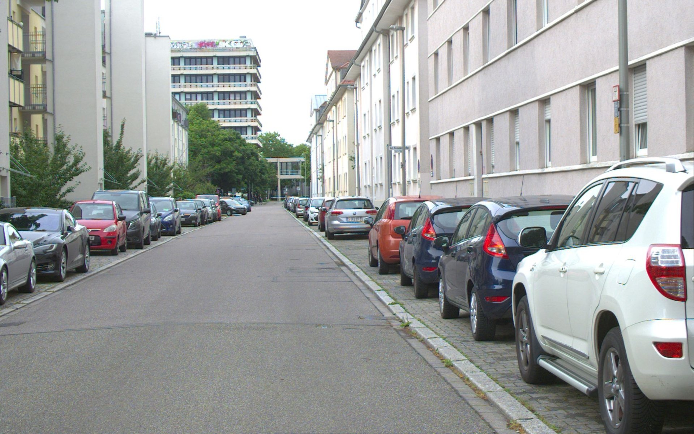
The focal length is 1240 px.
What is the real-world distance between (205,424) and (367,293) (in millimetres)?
11397

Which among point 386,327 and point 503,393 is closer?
point 503,393

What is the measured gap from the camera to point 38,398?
31.7 feet

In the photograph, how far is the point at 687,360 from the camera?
652 cm

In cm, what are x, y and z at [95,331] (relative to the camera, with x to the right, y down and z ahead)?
(-289, 137, 1438)

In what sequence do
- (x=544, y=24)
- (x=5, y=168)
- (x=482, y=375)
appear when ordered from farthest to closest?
(x=5, y=168) → (x=544, y=24) → (x=482, y=375)

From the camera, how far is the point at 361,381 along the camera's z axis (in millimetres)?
10365

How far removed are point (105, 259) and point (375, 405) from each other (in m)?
23.3

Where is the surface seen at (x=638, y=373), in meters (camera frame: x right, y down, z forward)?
(1.61, 0.87, 6.77)

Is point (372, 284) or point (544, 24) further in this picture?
point (544, 24)

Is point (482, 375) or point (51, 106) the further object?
point (51, 106)

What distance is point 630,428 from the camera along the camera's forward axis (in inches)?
282

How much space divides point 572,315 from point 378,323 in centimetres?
694

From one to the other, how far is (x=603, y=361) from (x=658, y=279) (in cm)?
100

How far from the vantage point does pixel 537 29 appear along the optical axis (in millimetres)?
28472

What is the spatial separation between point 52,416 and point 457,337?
5.43m

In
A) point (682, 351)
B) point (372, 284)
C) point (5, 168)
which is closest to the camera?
point (682, 351)

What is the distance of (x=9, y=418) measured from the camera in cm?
883

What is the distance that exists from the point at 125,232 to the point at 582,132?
15.0 metres

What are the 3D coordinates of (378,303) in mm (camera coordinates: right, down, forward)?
(502, 1321, 18149)

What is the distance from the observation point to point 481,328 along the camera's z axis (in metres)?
12.7

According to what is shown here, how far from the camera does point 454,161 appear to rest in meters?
42.8

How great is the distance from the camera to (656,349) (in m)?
6.63
